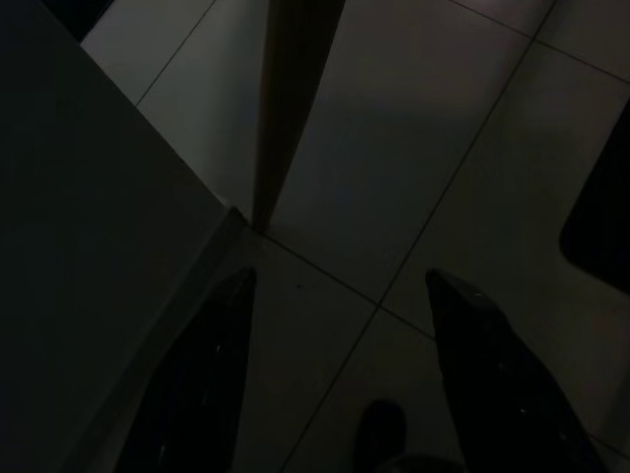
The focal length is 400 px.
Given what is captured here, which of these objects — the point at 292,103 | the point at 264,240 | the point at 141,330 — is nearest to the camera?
the point at 292,103

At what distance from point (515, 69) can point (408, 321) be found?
0.543m

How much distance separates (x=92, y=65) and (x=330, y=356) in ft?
1.741

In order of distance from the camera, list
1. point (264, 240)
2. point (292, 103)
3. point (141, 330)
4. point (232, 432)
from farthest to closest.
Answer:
point (264, 240) → point (141, 330) → point (292, 103) → point (232, 432)

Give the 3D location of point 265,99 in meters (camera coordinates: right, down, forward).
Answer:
(-0.044, -0.120, 0.352)

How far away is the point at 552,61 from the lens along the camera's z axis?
0.793 meters

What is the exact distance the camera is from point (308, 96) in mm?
350

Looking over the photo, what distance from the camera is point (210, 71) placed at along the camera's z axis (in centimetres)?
80.6

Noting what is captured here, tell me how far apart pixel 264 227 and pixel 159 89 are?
0.378m

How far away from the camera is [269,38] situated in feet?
0.931

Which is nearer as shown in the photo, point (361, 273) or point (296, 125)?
point (296, 125)

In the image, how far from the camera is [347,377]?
65.6cm

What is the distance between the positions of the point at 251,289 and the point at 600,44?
99.5 cm

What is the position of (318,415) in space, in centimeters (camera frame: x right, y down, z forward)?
(0.6, 28.7, 64.4)

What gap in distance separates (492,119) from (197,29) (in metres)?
0.622

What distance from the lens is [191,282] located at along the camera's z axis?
649 mm

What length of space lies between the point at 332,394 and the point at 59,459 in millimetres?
395

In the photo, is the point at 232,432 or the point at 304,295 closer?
the point at 232,432

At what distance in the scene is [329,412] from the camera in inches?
25.35

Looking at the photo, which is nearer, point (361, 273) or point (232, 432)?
point (232, 432)

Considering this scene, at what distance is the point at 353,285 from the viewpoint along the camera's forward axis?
0.691 meters

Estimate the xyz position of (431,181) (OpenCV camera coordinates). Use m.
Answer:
(0.213, -0.100, 0.730)

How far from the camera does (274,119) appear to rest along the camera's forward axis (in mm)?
371
